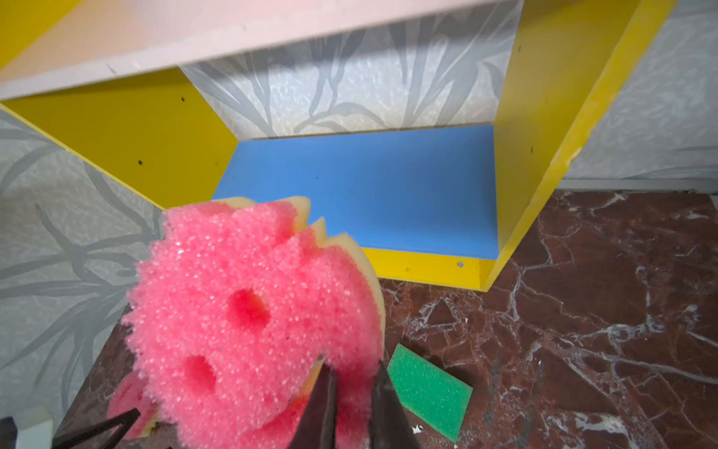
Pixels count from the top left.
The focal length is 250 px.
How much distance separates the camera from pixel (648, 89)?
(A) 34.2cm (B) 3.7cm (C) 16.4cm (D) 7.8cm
(A) 34.2cm
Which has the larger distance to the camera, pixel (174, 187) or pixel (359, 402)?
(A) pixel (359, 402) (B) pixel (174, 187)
(B) pixel (174, 187)
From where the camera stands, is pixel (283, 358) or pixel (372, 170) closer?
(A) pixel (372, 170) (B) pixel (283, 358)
(B) pixel (283, 358)
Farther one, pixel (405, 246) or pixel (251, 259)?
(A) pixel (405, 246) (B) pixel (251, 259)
(A) pixel (405, 246)
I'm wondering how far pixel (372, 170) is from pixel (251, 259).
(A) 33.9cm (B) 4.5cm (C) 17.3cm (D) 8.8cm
(A) 33.9cm
